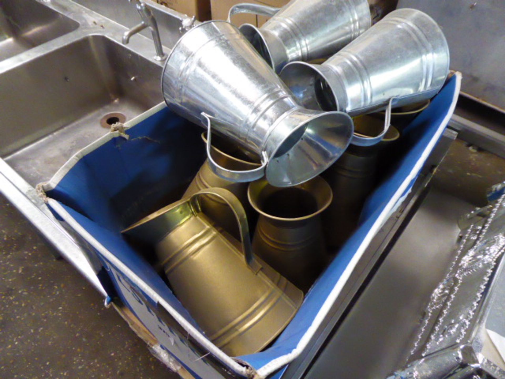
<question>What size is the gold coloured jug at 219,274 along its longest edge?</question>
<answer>22.7 cm.</answer>
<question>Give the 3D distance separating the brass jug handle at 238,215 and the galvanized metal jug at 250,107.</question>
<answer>13.6 cm.</answer>
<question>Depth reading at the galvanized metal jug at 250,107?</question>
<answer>52.9 cm.</answer>
